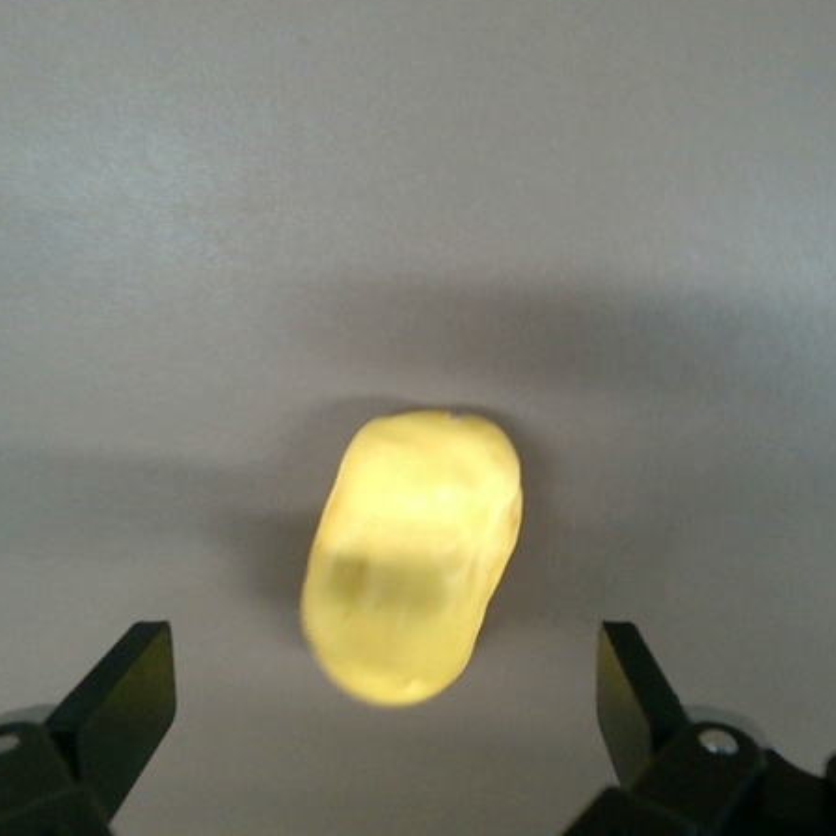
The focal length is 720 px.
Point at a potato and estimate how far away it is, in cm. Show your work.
Location: (412, 552)
Endpoints: (357, 696), (461, 415)
Apparent span = √((461 - 357)² + (696 - 415)²) = 300 px
Actual span ≈ 8.5 cm
Depth = focal length · actual span / apparent span = 720 · 8.5 / 300 = 20.4 cm
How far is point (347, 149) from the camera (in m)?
0.216
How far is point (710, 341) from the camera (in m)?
0.229
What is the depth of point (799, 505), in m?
0.240
